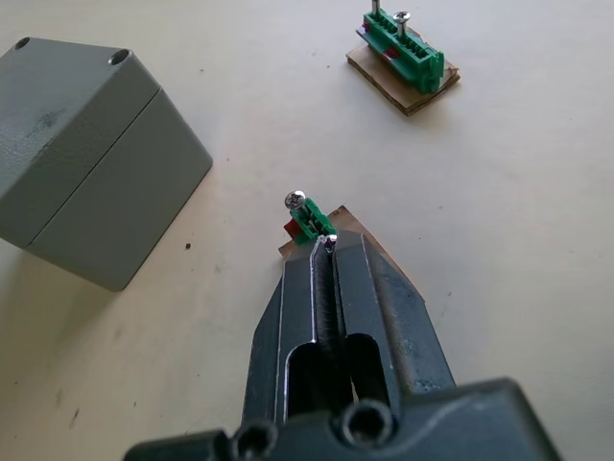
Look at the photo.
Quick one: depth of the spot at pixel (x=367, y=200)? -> 13.4 centimeters
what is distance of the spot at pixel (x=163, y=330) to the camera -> 13.7 centimeters
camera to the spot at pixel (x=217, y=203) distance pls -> 16.0 centimeters
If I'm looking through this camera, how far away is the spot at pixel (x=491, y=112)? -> 14.3 centimeters
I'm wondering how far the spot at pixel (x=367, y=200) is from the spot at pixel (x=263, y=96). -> 8.4 centimeters
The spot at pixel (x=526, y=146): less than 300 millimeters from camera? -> Yes
